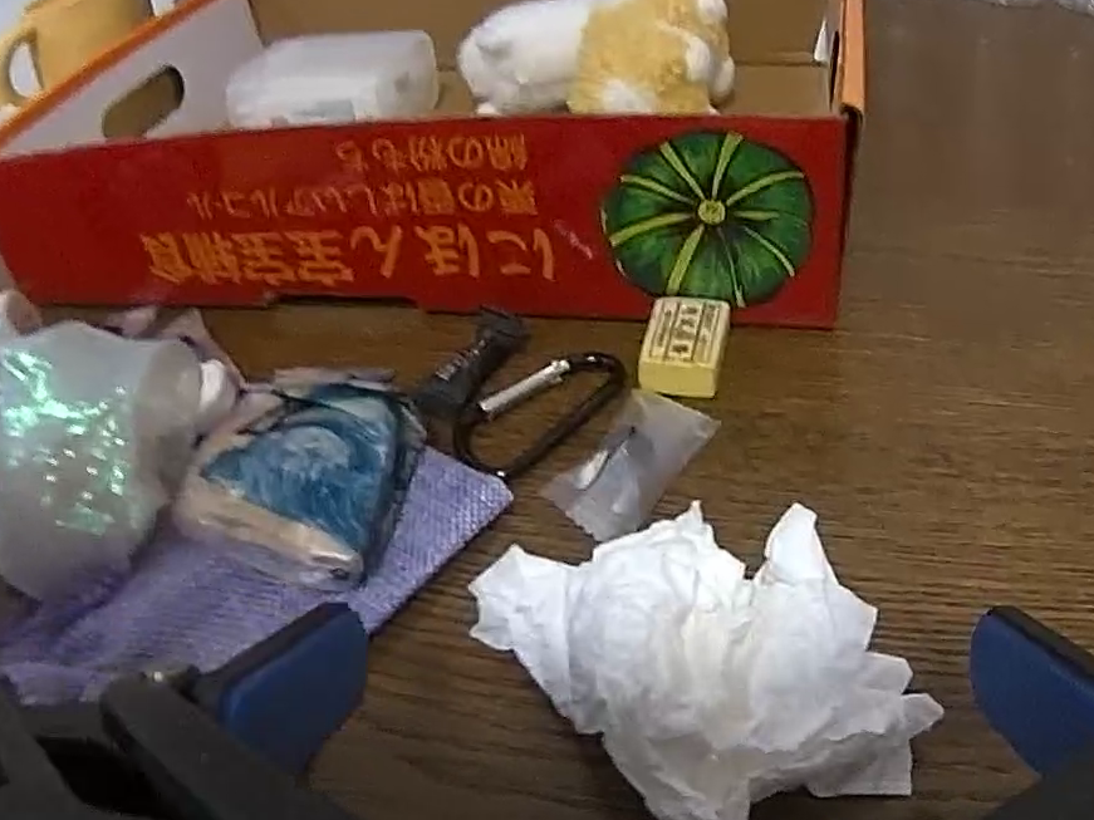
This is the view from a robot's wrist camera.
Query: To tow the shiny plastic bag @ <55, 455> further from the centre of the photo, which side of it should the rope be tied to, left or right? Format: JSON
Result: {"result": "left"}
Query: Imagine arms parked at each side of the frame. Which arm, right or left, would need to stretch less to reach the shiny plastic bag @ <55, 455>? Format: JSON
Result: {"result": "left"}
